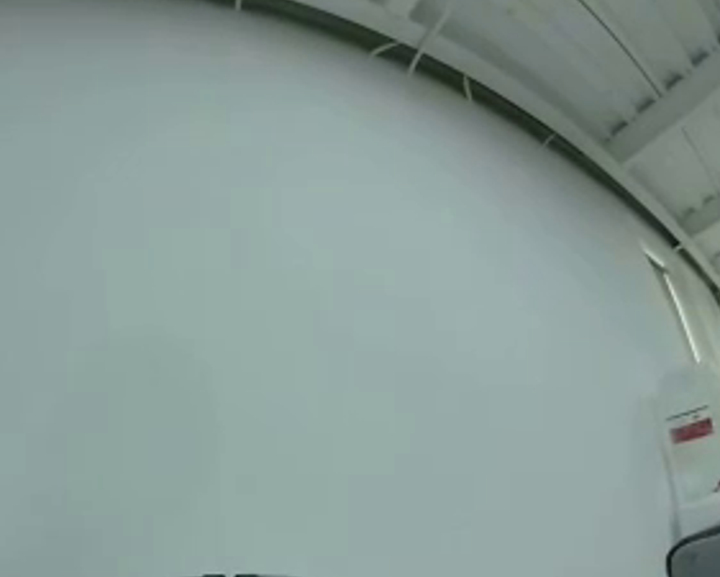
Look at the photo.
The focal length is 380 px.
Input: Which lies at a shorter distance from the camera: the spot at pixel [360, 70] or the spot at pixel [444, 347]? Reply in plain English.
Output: In this photo, of the spot at pixel [360, 70] and the spot at pixel [444, 347], the one closer to the camera is the spot at pixel [444, 347].
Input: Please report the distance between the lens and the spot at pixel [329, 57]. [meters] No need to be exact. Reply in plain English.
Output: Along the camera's viewing axis, the spot at pixel [329, 57] is 1.3 m out.
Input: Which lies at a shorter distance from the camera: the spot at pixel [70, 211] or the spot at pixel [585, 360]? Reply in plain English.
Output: From the camera's viewpoint, the closer of the spot at pixel [70, 211] and the spot at pixel [585, 360] is the spot at pixel [70, 211].
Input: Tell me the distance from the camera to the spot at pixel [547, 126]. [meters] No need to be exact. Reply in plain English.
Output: From the lens, the spot at pixel [547, 126] is about 2.2 m away.
